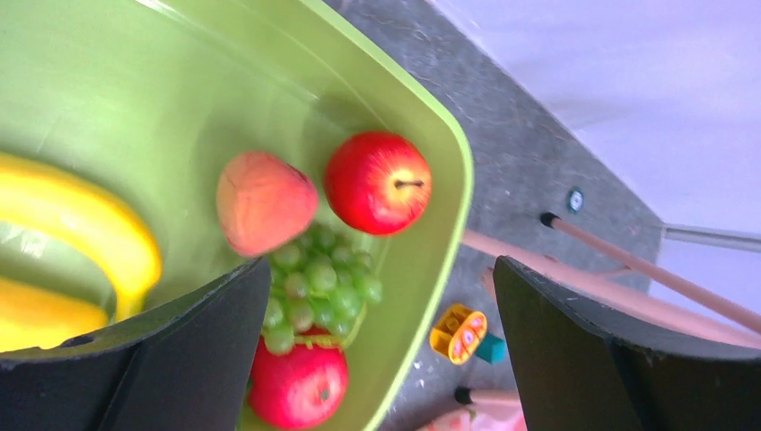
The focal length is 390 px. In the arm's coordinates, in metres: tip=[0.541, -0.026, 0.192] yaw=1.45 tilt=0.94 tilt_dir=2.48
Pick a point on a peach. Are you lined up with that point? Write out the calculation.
Peach: pixel (265, 192)
Spot straight below the gripper: (277, 229)
Gap right in the image ≈ -0.007 m
Gap up in the image ≈ 0.023 m
Image right, in the arm's axes = (cos(yaw), sin(yaw)) = (cos(1.45), sin(1.45)) = (0.121, 0.993)
Image up, in the arm's axes = (-sin(yaw), cos(yaw)) = (-0.993, 0.121)
Move = gap right × image right + gap up × image up = -0.007 × (0.121, 0.993) + 0.023 × (-0.993, 0.121) = (-0.024, -0.004) m
Goal = tip + move = (0.541, -0.026) + (-0.024, -0.004) = (0.517, -0.030) m
Distance to move = √((-0.024)² + (-0.004)²) = 0.024 m
Lined up (within 0.02 m)? 0.024 ≥ 0.02, so no
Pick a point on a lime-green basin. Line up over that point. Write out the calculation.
Lime-green basin: pixel (152, 87)
Spot straight below the gripper: (277, 229)
Gap right in the image ≈ -0.059 m
Gap up in the image ≈ 0.090 m
Image right, in the arm's axes = (cos(yaw), sin(yaw)) = (cos(1.45), sin(1.45)) = (0.121, 0.993)
Image up, in the arm's axes = (-sin(yaw), cos(yaw)) = (-0.993, 0.121)
Move = gap right × image right + gap up × image up = -0.059 × (0.121, 0.993) + 0.090 × (-0.993, 0.121) = (-0.097, -0.048) m
Goal = tip + move = (0.541, -0.026) + (-0.097, -0.048) = (0.444, -0.074) m
Distance to move = √((-0.097)² + (-0.048)²) = 0.108 m
Already lined up (within 0.02 m)? 0.108 ≥ 0.02, so no
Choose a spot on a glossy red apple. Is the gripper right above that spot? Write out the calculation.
Glossy red apple: pixel (379, 184)
Spot straight below the gripper: (277, 229)
Gap right in the image ≈ 0.067 m
Gap up in the image ≈ 0.027 m
Image right, in the arm's axes = (cos(yaw), sin(yaw)) = (cos(1.45), sin(1.45)) = (0.121, 0.993)
Image up, in the arm's axes = (-sin(yaw), cos(yaw)) = (-0.993, 0.121)
Move = gap right × image right + gap up × image up = 0.067 × (0.121, 0.993) + 0.027 × (-0.993, 0.121) = (-0.019, 0.070) m
Goal = tip + move = (0.541, -0.026) + (-0.019, 0.070) = (0.522, 0.044) m
Distance to move = √((-0.019)² + 0.070²) = 0.073 m
Lined up (within 0.02 m)? 0.073 ≥ 0.02, so no
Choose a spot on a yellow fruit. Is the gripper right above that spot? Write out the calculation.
Yellow fruit: pixel (54, 204)
Spot straight below the gripper: (277, 229)
Gap right in the image ≈ -0.109 m
Gap up in the image ≈ 0.020 m
Image right, in the arm's axes = (cos(yaw), sin(yaw)) = (cos(1.45), sin(1.45)) = (0.121, 0.993)
Image up, in the arm's axes = (-sin(yaw), cos(yaw)) = (-0.993, 0.121)
Move = gap right × image right + gap up × image up = -0.109 × (0.121, 0.993) + 0.020 × (-0.993, 0.121) = (-0.033, -0.106) m
Goal = tip + move = (0.541, -0.026) + (-0.033, -0.106) = (0.508, -0.132) m
Distance to move = √((-0.033)² + (-0.106)²) = 0.111 m
Lined up (within 0.02 m)? 0.111 ≥ 0.02, so no
